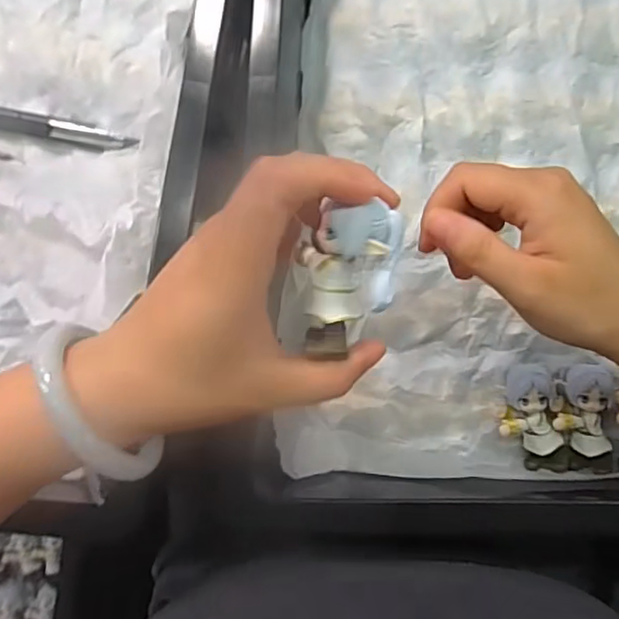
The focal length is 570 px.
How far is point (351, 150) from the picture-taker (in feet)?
1.17

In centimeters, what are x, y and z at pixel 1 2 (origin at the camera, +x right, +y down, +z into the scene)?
(-18.7, -19.5, 37.8)

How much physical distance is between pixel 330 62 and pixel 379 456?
25.0 cm

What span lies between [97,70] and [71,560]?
490 millimetres

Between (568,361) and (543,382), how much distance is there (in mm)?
37

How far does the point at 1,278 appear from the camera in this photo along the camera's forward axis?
0.37 m

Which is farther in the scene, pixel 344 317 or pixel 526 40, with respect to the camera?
pixel 526 40

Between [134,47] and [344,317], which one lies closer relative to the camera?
[344,317]

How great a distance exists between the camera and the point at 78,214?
35.2cm

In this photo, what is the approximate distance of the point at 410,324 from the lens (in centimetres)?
35.1

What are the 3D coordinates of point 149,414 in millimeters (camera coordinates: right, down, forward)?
(-52, 34, 213)

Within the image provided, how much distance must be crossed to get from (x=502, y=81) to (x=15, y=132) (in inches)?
12.13

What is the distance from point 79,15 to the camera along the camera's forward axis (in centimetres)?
37.5

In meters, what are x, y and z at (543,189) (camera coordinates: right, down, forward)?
(0.095, -0.048, 0.212)

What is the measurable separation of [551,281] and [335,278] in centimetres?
8.4

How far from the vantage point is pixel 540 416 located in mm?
316

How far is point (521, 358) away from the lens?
13.54 inches

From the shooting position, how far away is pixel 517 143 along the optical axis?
13.74 inches

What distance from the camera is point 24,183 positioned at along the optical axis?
1.196ft
